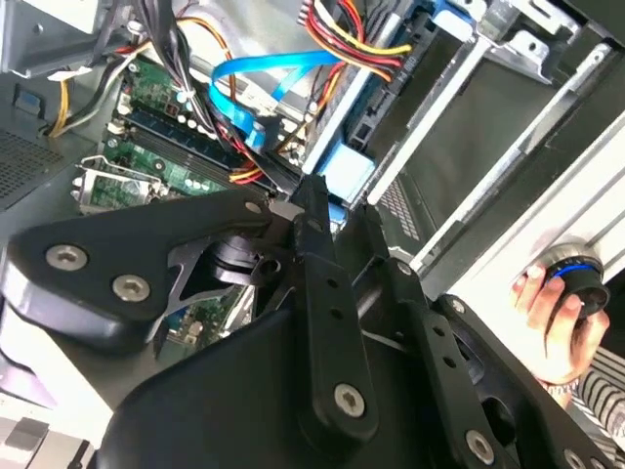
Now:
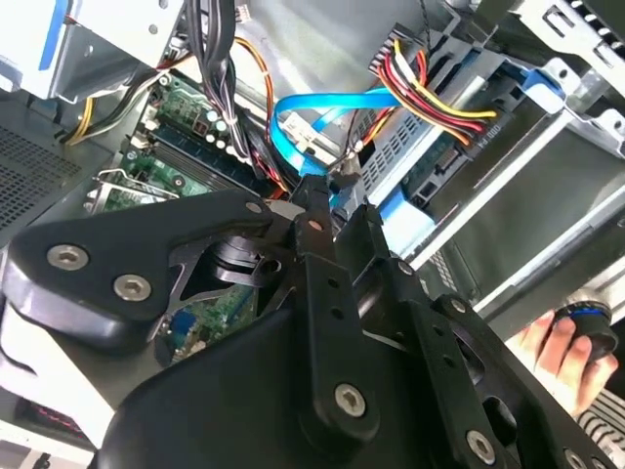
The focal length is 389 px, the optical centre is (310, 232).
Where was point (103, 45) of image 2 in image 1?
[53, 24]
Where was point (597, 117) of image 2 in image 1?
[510, 41]
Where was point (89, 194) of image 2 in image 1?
[74, 182]
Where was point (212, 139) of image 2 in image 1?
[183, 119]
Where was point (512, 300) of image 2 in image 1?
[459, 235]
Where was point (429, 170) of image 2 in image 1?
[362, 112]
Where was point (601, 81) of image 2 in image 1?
[512, 7]
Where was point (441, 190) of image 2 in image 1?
[376, 131]
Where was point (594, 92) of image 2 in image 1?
[508, 18]
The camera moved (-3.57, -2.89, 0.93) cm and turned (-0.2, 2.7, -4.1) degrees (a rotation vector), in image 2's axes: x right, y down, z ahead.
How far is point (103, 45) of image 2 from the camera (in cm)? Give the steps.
Same point in image 1: (53, 24)
Lens distortion: small
Corrected for the turn = (53, 24) rotated by (0.2, -2.7, 4.1) degrees = (42, -4)
Parallax in x = 42 - 103 = -61 px
Pixels from centre = 42 - 310 = -268 px
Depth = (focal length · move right - pixels from centre · move ahead) / parallax = (389 · (-3.57) - (-268) · 0.93) / (-61) = (-1388.73 - (-249.24)) / (-61) = -1139.49 / (-61) = 18.7 cm
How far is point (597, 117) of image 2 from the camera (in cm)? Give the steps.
Same point in image 1: (510, 41)
Lens distortion: small
Corrected for the turn = (510, 41) rotated by (0.2, -2.7, 4.1) degrees = (500, 58)
Parallax in x = 500 - 597 = -97 px
Pixels from centre = 500 - 310 = 190 px
Depth = (focal length · move right - pixels from centre · move ahead) / parallax = (389 · (-3.57) - 190 · 0.93) / (-97) = (-1388.73 - 176.7) / (-97) = -1565.43 / (-97) = 16.1 cm
